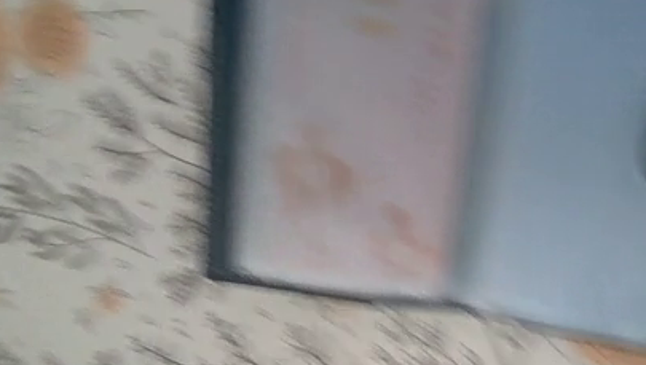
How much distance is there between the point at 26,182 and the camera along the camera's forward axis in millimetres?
279

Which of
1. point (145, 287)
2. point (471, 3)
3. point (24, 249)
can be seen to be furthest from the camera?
point (24, 249)

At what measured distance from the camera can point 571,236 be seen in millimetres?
180

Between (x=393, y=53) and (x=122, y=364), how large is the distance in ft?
0.557

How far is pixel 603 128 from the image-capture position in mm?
173

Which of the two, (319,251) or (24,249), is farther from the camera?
(24,249)

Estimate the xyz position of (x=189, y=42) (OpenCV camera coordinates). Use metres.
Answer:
(-0.043, -0.045, 0.237)

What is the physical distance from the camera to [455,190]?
190mm

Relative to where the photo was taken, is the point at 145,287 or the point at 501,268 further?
the point at 145,287

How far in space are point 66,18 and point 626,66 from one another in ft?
0.621

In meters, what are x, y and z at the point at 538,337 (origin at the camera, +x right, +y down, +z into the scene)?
(0.065, 0.047, 0.199)

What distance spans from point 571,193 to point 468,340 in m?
0.060

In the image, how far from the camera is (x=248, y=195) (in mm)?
201

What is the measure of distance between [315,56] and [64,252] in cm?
14.6

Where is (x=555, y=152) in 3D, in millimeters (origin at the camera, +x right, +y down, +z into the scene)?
(62, -8, 179)

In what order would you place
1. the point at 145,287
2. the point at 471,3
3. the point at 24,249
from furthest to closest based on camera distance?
the point at 24,249
the point at 145,287
the point at 471,3

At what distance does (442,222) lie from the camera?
19.2 cm

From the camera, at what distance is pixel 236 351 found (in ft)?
0.816

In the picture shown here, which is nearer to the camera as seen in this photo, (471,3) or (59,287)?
(471,3)

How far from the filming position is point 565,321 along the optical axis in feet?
0.607

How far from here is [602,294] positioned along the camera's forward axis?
18.0 cm

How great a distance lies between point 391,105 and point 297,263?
0.053m

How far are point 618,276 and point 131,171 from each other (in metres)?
0.170
